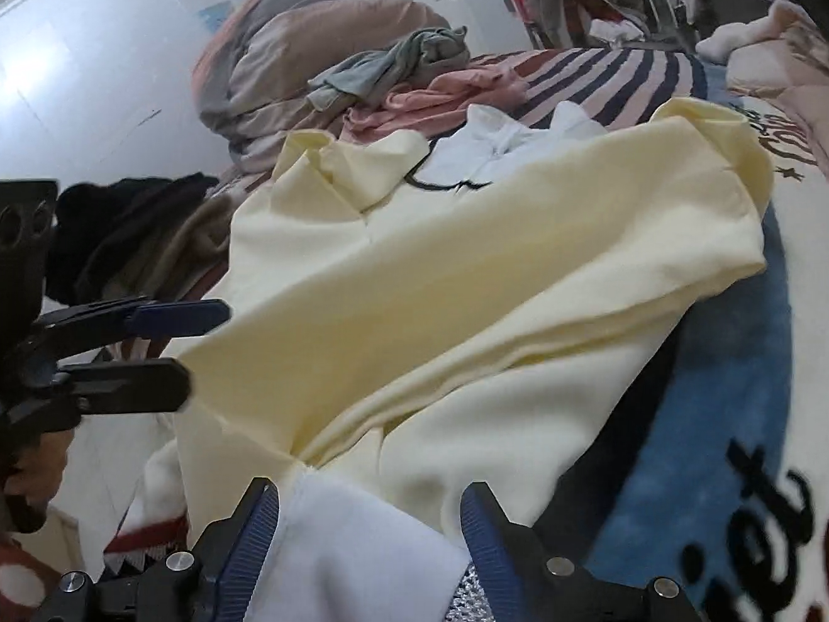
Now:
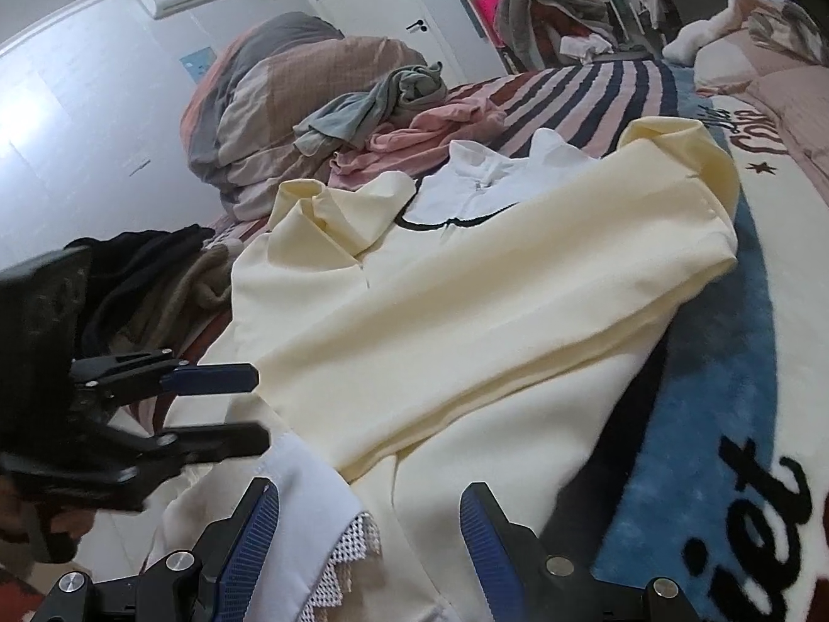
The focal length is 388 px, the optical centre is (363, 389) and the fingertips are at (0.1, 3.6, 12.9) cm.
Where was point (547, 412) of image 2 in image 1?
[551, 392]
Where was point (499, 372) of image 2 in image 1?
[503, 340]
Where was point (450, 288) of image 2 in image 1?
[456, 251]
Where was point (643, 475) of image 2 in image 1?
[647, 470]
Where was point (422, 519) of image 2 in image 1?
[409, 493]
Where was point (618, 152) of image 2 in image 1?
[651, 126]
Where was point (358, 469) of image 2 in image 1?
[344, 441]
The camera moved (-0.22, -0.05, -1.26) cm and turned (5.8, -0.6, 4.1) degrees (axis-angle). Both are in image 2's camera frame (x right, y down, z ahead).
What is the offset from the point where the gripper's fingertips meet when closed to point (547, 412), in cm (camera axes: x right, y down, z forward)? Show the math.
In image 1: (551, 392)
Lens distortion: small
With the camera's turn undone = (551, 392) rotated by (-5.8, 0.6, -4.1) degrees = (558, 418)
Shift in x = 558 - 547 = 11 px
Pixels from centre = 558 - 363 = 195 px
Depth = (focal length × move right - pixels from centre × move ahead) / shift = (388 × (-0.22) - 195 × (-1.26)) / 11 = (-85.36 - (-245.7)) / 11 = 160.34 / 11 = 14.6 cm
Right of the camera ≈ 7.5 cm
Down from the camera ≈ 0.9 cm
Offset = (right, down, depth) - fingertips = (7.5, 0.9, 14.6) - (0.1, 3.6, 12.9) = (7.4, -2.7, 1.7) cm
Between the fingers? no
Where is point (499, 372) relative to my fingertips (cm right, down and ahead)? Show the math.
In image 1: (503, 340)
Lens distortion: small
With the camera's turn undone = (503, 340) rotated by (-5.8, 0.6, -4.1) degrees = (504, 369)
Shift in x = 504 - 499 = 5 px, too small to triangulate
Estimated depth ≈ 16.4 cm
Right of the camera ≈ 6.0 cm
Down from the camera ≈ -0.8 cm
Offset = (right, down, depth) - fingertips = (6.0, -0.8, 16.4) - (0.1, 3.6, 12.9) = (5.9, -4.4, 3.5) cm
Between the fingers? no
